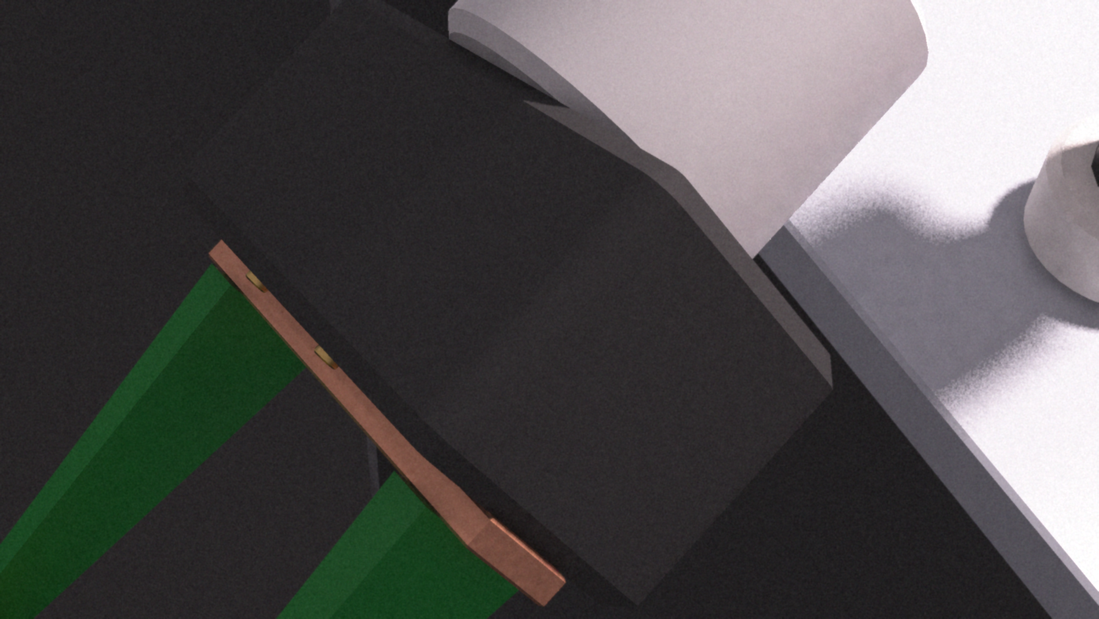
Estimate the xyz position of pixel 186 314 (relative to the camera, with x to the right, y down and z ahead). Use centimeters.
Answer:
(-7.3, 0.1, 31.7)

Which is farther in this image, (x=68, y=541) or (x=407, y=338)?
(x=68, y=541)

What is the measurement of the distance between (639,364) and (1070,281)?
0.348 metres

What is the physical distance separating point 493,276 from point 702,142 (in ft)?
0.155

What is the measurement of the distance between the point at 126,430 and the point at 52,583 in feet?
0.117

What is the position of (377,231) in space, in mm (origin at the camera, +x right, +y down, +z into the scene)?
(-29, -13, 261)

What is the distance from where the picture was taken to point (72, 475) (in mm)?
313

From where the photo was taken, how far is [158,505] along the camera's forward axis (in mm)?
1383

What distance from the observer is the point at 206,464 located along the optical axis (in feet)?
4.630

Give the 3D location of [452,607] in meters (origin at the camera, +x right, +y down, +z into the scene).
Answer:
(-0.016, 0.048, 0.252)

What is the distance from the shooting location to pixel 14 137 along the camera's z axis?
164.3cm

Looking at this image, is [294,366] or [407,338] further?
[294,366]

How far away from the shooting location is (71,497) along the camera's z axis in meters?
0.313

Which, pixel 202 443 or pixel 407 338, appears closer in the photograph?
pixel 407 338

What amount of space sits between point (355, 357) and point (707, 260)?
0.057 meters

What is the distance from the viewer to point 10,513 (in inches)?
54.01

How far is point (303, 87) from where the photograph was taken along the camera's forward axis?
30.6 centimetres

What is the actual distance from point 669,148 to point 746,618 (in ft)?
3.715

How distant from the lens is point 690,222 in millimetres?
231

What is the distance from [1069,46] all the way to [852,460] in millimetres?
858

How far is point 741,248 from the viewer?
0.243m
